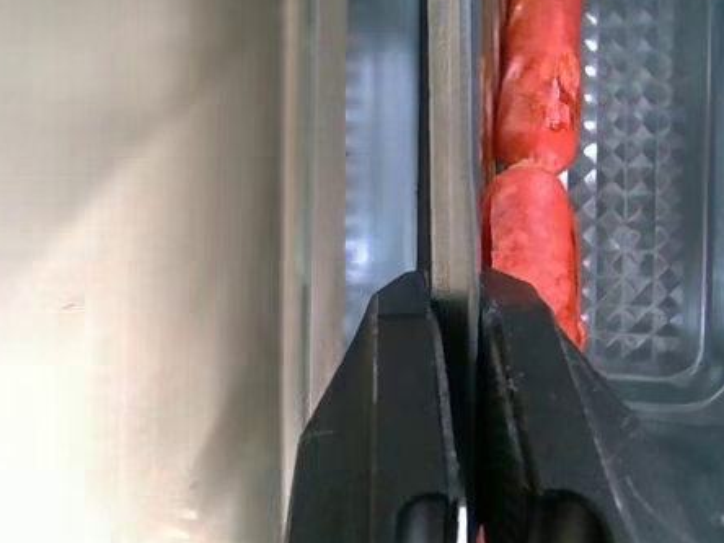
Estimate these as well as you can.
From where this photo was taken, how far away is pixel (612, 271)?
About 13.8 in from the camera.
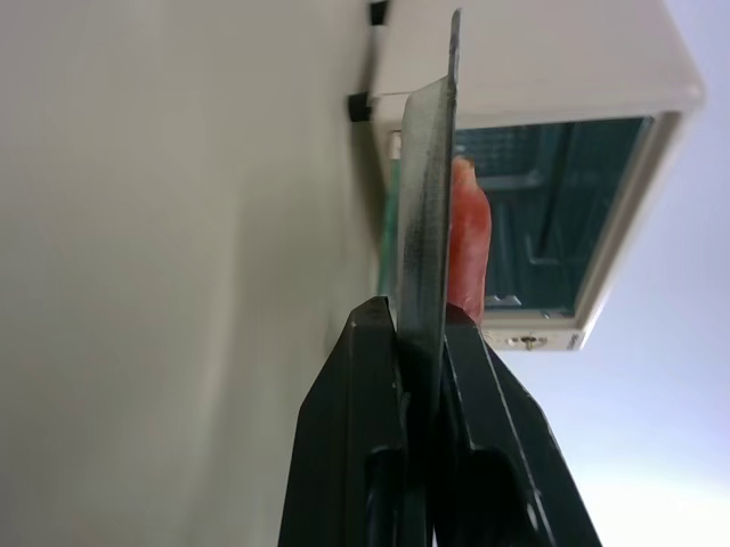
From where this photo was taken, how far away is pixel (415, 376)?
About 2.6 in from the camera.
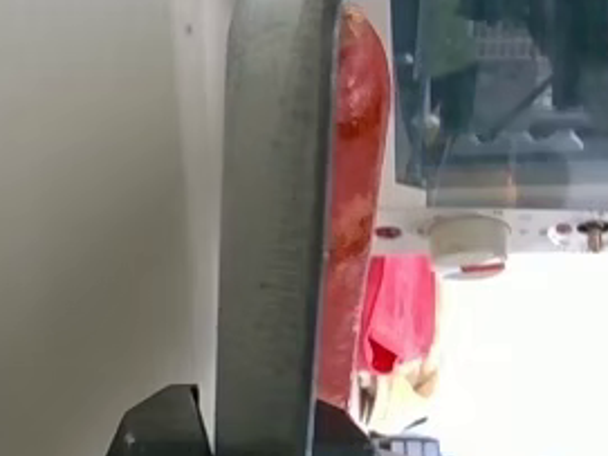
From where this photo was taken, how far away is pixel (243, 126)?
About 2.8 in from the camera.
